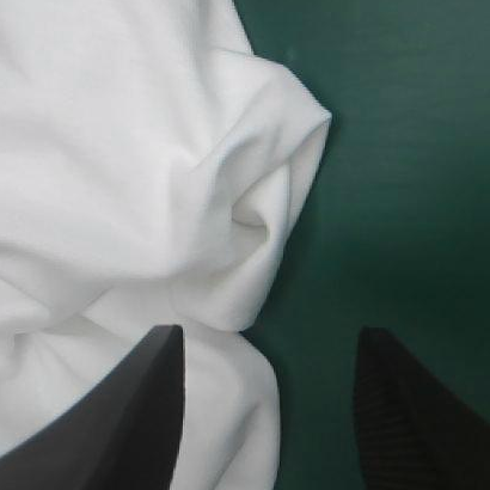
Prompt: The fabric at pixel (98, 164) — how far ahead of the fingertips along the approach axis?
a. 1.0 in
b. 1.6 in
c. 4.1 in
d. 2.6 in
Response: d

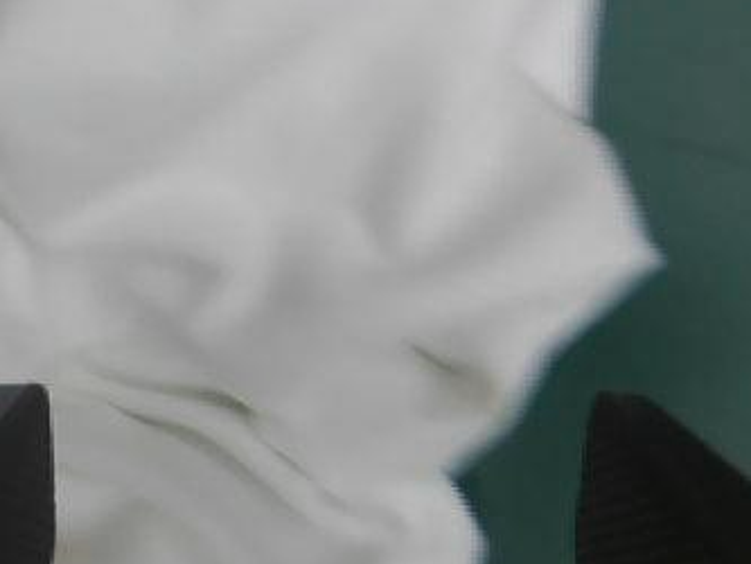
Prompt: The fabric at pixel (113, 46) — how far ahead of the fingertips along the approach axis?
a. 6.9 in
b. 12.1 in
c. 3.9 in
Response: c

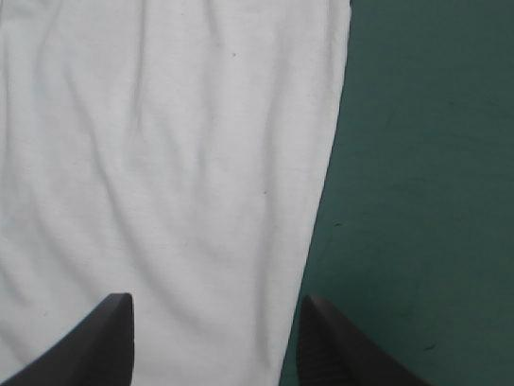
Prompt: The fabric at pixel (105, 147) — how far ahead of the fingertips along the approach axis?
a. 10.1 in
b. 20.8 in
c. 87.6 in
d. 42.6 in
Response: a

